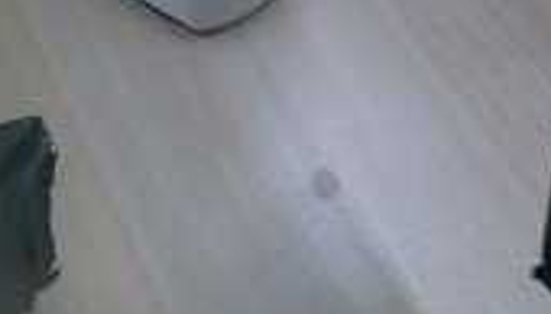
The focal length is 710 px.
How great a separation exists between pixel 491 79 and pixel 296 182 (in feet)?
0.173

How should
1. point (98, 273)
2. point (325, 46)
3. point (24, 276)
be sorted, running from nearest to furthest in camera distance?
point (24, 276) → point (98, 273) → point (325, 46)

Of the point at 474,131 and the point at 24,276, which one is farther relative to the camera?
the point at 474,131

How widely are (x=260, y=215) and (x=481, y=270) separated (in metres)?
0.047

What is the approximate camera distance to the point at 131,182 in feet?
0.502

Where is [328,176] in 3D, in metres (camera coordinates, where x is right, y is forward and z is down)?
(0.011, 0.156, 0.004)

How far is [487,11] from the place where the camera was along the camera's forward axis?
6.82 inches

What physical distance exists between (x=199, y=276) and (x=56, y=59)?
62mm

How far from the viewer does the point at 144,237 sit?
0.488 ft

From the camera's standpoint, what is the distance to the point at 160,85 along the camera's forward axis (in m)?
0.162

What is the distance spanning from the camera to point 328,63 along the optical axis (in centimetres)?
16.6

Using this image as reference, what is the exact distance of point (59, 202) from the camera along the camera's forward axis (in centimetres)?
15.1

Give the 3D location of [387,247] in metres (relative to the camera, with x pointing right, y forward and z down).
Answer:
(0.023, 0.151, 0.019)

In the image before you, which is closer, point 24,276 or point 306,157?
point 24,276

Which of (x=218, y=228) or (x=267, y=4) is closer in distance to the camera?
(x=218, y=228)

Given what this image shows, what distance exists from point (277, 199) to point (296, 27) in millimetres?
43

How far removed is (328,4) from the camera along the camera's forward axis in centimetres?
17.2

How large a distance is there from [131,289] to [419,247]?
6.1 cm

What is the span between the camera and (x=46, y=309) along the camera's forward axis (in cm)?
14.2

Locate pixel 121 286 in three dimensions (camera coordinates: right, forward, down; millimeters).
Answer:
(-32, 145, 27)

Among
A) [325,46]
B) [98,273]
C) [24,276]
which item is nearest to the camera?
[24,276]

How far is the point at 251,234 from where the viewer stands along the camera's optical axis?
0.493ft
